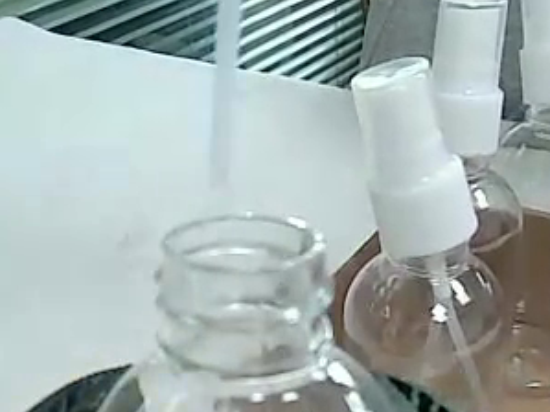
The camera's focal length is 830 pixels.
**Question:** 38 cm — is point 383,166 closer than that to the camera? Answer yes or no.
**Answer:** Yes.

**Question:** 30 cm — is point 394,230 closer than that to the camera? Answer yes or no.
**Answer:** Yes.

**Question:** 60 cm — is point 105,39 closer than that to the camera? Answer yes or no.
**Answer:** No.

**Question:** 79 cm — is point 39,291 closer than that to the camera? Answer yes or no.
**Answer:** Yes.

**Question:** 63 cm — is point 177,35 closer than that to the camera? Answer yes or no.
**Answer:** No.

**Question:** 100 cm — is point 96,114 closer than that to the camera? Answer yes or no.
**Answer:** Yes.

